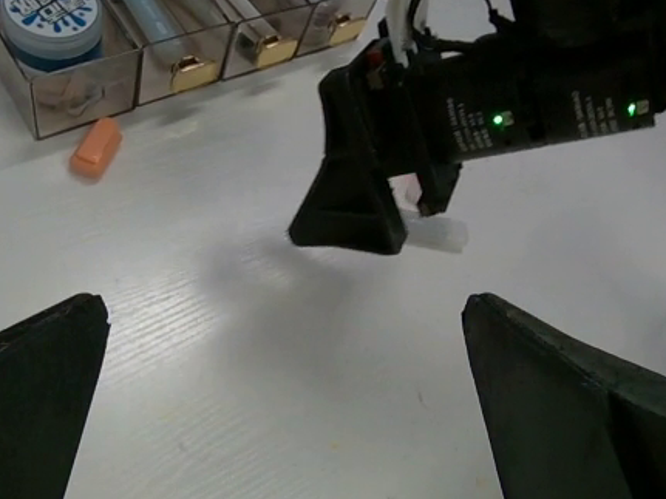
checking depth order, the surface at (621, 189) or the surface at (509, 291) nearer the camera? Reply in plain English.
Of the surface at (621, 189) and the surface at (509, 291), the one in front from the camera's view is the surface at (509, 291).

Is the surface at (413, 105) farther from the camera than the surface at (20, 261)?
no

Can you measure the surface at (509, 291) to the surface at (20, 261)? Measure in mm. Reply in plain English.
The surface at (20, 261) lies at a distance from the surface at (509, 291) of about 366mm.

